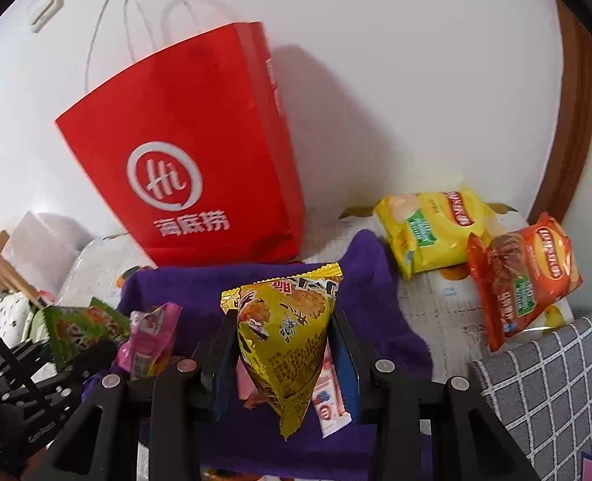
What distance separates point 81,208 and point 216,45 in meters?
0.492

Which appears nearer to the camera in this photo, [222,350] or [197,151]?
[222,350]

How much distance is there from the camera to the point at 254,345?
0.281 ft

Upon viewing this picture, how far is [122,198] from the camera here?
24.8 cm

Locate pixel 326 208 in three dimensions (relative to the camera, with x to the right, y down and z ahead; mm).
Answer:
(47, -49, 396)

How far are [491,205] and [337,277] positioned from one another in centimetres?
40.8

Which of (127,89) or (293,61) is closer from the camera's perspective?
(127,89)

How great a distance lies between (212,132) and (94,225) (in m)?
0.458

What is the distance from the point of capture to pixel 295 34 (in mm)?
223

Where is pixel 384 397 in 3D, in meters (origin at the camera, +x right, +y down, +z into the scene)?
(0.027, 0.046, 0.063)

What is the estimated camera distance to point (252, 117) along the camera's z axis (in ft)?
0.611

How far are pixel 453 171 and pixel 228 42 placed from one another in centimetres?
35.1

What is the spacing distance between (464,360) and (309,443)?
0.172m

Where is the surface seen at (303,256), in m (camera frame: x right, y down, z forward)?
(0.010, 0.021, 0.337)

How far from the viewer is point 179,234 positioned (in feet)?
0.943

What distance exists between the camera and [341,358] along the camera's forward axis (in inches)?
3.52

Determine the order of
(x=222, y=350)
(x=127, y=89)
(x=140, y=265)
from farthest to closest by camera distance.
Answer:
1. (x=140, y=265)
2. (x=127, y=89)
3. (x=222, y=350)

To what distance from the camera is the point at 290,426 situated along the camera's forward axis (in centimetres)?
10.5

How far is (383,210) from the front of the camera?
1.011ft

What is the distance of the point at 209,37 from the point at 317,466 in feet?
1.095

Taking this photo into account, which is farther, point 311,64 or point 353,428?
point 311,64

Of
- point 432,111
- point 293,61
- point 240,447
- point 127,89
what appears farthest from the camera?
point 432,111

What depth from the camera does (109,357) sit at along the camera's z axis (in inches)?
5.59
